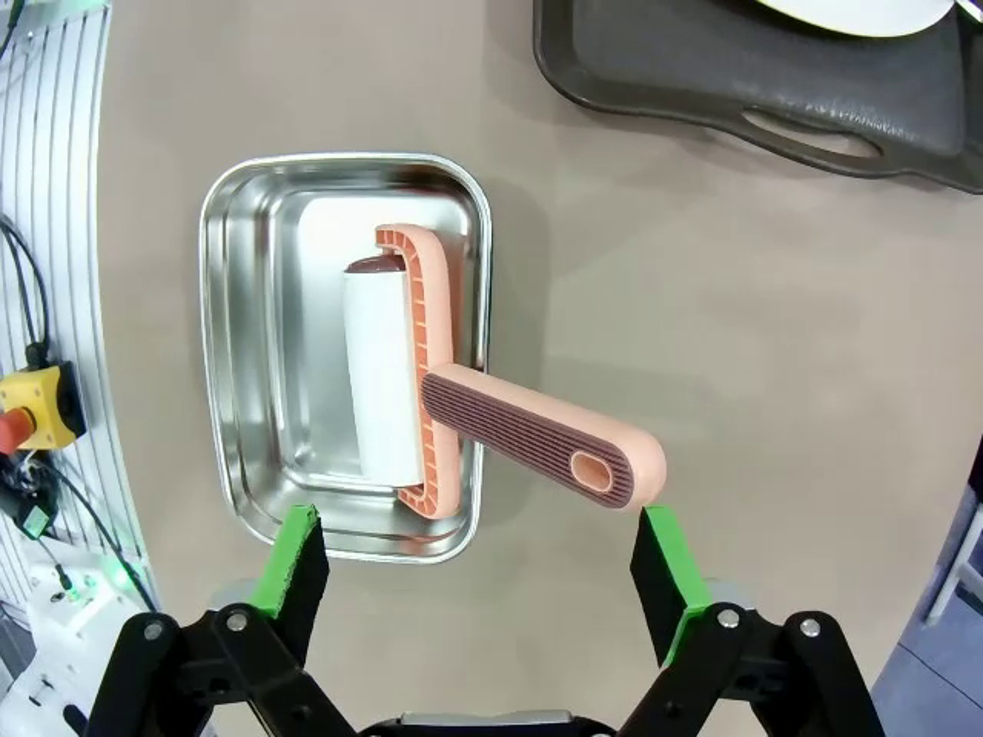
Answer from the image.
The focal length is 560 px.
The lint roller at column 605, row 459 lies at a distance from the white sticky roller at column 377, row 290 of about 13 cm.
Between the white sticky roller at column 377, row 290 and the lint roller at column 605, row 459, the one that lies farther from the camera is the white sticky roller.
Lengthwise, the white sticky roller at column 377, row 290 comes in at around 10 cm.
